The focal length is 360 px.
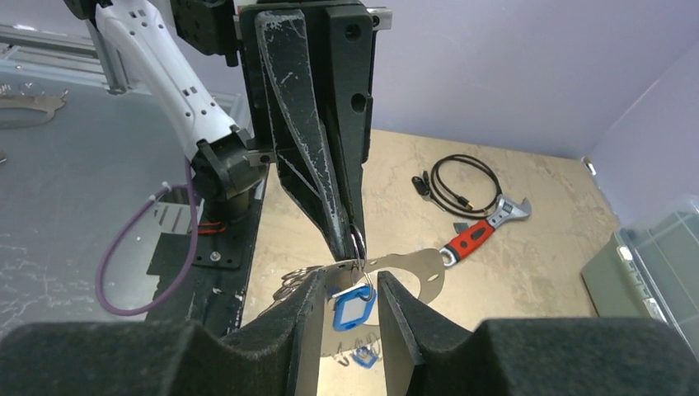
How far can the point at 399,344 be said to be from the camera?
79 millimetres

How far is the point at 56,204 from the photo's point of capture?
0.50 meters

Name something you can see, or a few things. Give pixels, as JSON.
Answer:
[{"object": "keyring", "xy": [354, 308]}]

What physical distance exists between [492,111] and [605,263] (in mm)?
375

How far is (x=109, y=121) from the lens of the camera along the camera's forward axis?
620mm

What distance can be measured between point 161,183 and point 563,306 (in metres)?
0.67

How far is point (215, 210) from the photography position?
0.51 metres

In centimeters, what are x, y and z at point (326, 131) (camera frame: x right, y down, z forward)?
(-1.5, -3.7, 18.4)

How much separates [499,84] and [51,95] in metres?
0.84

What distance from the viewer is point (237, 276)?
1.622 feet

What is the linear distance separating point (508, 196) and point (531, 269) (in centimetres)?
16.3

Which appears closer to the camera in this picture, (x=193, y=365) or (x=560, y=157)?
(x=193, y=365)

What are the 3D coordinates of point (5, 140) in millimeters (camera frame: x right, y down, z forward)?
(-547, -97, 553)

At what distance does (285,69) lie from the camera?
6.52 inches

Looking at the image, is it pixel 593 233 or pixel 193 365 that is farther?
pixel 593 233

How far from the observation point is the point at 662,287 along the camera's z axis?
469 millimetres

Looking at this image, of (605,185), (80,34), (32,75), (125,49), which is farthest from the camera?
(605,185)

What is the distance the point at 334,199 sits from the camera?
177 mm
